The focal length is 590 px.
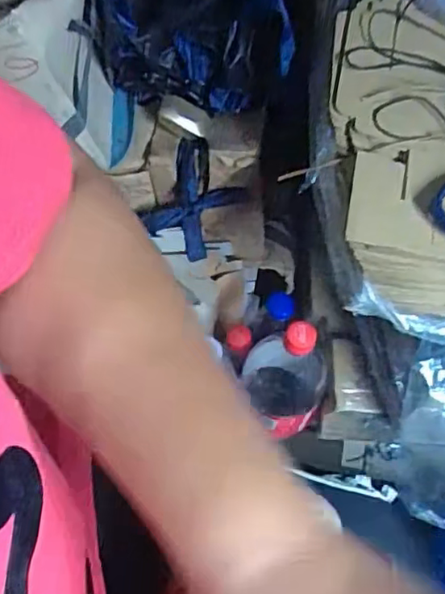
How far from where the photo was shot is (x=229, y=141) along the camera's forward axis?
601 mm

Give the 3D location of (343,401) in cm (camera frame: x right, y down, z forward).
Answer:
(13.2, 11.8, 63.8)

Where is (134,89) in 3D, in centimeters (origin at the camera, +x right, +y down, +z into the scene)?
(-9.0, -20.3, 62.2)

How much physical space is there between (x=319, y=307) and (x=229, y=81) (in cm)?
25.5

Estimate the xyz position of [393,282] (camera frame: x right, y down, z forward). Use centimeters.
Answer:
(12.3, -0.7, 43.6)

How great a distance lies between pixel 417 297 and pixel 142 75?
350mm

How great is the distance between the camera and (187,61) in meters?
0.58

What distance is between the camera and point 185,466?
204mm

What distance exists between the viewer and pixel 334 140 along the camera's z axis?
1.593 feet

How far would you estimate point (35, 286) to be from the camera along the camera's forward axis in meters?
0.24

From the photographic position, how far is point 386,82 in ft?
1.62

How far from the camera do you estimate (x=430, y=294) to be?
1.439ft

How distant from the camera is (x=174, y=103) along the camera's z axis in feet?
1.93

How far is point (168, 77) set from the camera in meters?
0.60

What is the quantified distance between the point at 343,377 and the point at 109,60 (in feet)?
1.31
